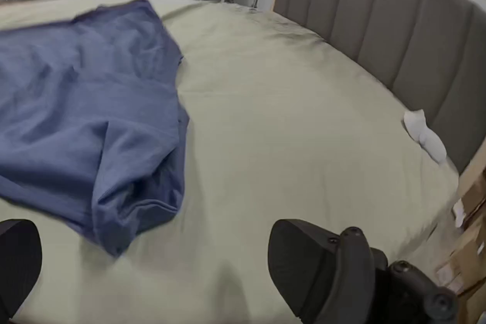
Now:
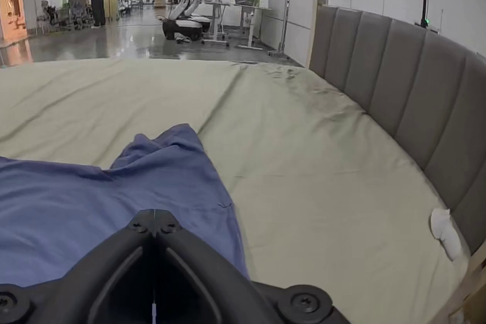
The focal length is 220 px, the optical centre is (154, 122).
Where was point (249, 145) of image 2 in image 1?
[195, 36]
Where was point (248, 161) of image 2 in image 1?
[191, 43]
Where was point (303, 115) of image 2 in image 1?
[257, 30]
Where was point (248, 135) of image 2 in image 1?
[196, 31]
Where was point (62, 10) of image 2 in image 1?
out of view
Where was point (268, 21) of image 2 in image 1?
out of view
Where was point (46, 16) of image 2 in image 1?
out of view
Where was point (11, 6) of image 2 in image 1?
out of view
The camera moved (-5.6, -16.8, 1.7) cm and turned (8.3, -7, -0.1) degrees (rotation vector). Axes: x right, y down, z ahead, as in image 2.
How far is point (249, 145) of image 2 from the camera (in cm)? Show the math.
Same point in image 1: (195, 36)
Lens distortion: too large to triangulate
Estimated depth ~ 43.4 cm
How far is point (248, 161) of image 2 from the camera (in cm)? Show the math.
Same point in image 1: (191, 43)
Lens distortion: too large to triangulate
Estimated depth ~ 39.3 cm
